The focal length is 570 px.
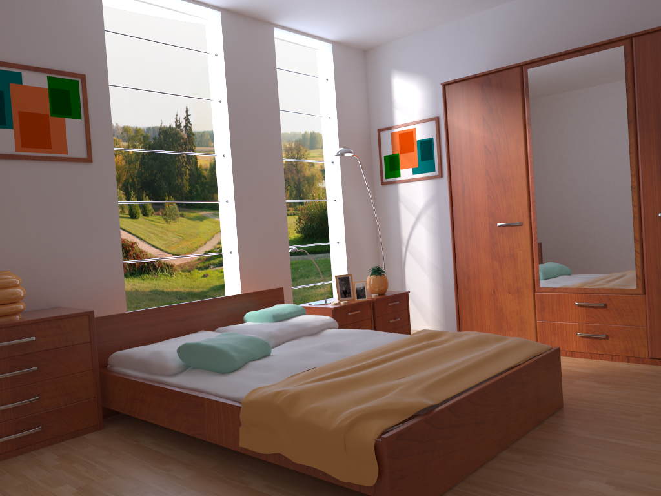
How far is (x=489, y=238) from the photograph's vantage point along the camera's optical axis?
412 cm

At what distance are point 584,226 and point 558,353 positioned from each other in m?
1.20

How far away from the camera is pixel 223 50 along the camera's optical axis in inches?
162

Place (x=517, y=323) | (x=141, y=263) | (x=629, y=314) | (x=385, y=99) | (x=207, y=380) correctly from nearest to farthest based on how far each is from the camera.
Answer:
(x=207, y=380)
(x=629, y=314)
(x=517, y=323)
(x=385, y=99)
(x=141, y=263)

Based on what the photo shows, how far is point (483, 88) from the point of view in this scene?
407 centimetres

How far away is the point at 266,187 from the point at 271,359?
1832mm

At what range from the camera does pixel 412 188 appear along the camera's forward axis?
508cm

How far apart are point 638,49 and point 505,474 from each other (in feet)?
8.73

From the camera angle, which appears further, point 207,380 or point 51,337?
point 51,337

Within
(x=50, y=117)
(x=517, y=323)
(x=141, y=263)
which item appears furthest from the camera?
(x=141, y=263)

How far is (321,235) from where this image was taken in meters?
6.99

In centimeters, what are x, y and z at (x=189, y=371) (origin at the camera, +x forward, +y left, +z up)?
(275, 68, -59)

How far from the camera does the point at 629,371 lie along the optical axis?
3.36m

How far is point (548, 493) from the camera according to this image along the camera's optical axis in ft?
6.40

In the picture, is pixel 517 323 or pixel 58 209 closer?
pixel 58 209

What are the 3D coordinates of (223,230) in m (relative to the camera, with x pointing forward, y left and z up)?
(4.26, 0.80, 0.13)

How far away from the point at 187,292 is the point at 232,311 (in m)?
2.52

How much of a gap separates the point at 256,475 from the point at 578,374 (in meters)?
2.08

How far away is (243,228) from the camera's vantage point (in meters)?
4.20

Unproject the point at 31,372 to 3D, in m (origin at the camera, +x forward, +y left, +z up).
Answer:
(2.72, 1.42, -0.59)

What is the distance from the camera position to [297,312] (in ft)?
12.3

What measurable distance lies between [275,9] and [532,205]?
2323mm
